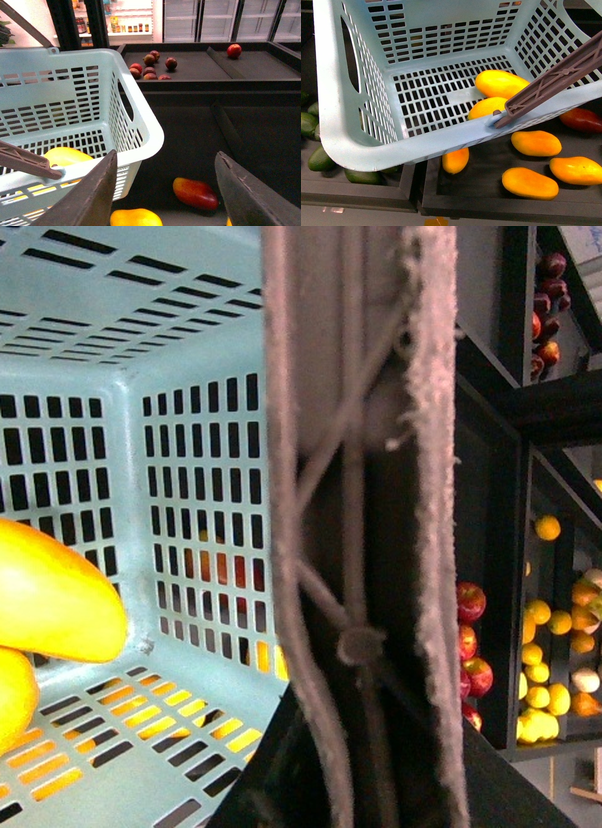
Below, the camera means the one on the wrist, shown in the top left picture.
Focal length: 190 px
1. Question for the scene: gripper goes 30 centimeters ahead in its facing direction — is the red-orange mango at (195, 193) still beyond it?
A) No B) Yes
A)
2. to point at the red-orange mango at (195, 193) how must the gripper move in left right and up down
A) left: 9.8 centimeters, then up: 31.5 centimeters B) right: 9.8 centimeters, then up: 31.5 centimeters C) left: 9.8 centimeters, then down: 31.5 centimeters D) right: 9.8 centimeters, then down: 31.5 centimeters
D)
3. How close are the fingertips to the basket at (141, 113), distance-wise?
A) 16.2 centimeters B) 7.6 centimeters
A)
